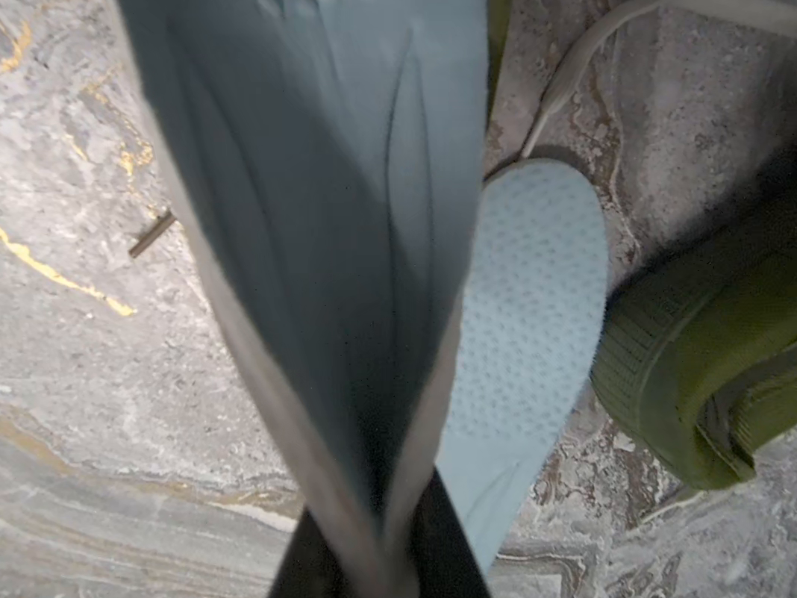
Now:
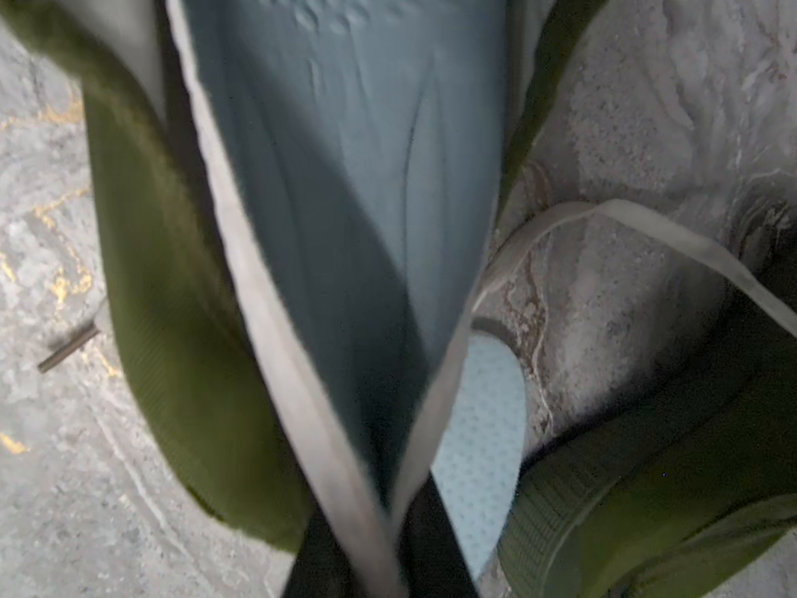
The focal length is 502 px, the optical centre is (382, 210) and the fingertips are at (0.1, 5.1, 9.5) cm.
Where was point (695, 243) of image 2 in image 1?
out of view
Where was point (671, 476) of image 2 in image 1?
[777, 278]
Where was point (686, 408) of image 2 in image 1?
[795, 213]
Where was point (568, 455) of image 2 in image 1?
[656, 281]
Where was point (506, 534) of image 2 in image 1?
[596, 364]
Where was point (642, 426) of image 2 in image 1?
[737, 243]
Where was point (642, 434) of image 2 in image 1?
[738, 249]
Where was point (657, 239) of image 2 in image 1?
[750, 26]
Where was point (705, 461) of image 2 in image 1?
out of view
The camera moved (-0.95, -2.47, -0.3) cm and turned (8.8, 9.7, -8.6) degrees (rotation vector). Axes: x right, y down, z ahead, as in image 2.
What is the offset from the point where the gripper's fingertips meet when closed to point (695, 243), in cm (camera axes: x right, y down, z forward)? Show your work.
In image 1: out of view, so can't triangulate
Depth ≈ 20.2 cm
Right of the camera = (x - centre x) * depth / focal length = (695 - 382) * 20.2 / 502 = 12.6 cm
Down from the camera = (y - centre y) * depth / focal length = (243 - 210) * 20.2 / 502 = 1.3 cm
From the fingertips = (right, down, depth) - fingertips = (12.6, 1.3, 20.2) - (0.1, 5.1, 9.5) = (12.5, -3.8, 10.7) cm
Between the fingers? no
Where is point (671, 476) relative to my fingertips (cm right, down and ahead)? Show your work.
In image 1: (777, 278)
Lens distortion: small, but non-square pixels can throw off triangulation
Depth ≈ 18.5 cm
Right of the camera ≈ 10.7 cm
Down from the camera ≈ 9.2 cm
From the fingertips = (right, down, depth) - fingertips = (10.7, 9.2, 18.5) - (0.1, 5.1, 9.5) = (10.6, 4.1, 9.0) cm
Between the fingers? no
